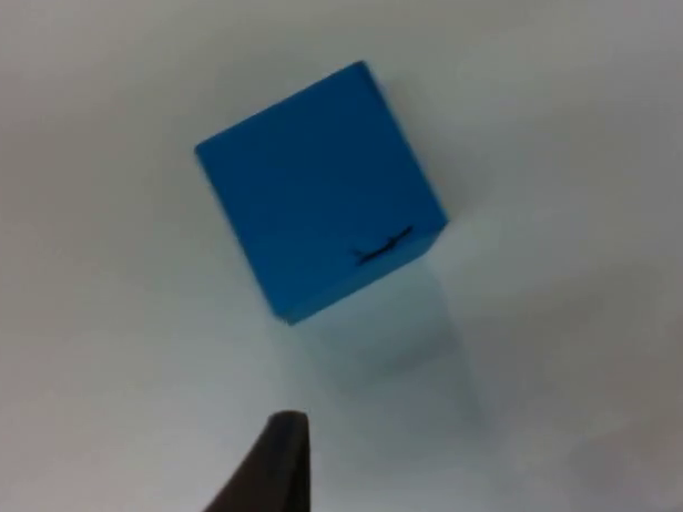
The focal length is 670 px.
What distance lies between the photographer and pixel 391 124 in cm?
17.1

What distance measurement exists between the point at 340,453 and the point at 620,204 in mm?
122

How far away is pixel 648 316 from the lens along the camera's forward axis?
220 mm

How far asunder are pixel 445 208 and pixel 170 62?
0.104 m

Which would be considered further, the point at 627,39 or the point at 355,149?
the point at 627,39

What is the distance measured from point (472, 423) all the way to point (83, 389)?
0.122 meters

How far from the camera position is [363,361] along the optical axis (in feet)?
0.704

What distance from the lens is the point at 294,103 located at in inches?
6.74

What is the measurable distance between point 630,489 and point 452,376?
2.55 inches

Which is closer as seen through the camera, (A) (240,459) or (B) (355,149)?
(B) (355,149)

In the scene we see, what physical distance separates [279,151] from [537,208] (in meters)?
0.098

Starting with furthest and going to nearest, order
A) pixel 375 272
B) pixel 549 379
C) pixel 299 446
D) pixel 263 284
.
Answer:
1. pixel 549 379
2. pixel 375 272
3. pixel 263 284
4. pixel 299 446

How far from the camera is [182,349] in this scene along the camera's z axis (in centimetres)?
21.3

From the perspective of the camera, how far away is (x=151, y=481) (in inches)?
8.12

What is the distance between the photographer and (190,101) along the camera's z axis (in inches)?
8.93

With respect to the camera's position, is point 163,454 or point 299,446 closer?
point 299,446

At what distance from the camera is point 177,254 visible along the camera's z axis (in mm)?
218

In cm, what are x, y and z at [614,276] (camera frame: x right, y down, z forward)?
(8.9, 0.7, 22.2)

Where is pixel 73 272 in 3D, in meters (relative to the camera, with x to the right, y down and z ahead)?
(-0.085, 0.005, 0.216)

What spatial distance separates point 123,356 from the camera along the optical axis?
21.3 centimetres

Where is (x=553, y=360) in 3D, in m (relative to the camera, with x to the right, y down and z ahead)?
(0.068, 0.034, 0.217)

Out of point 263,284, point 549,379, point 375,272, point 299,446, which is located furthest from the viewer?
point 549,379

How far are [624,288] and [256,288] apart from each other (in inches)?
4.69
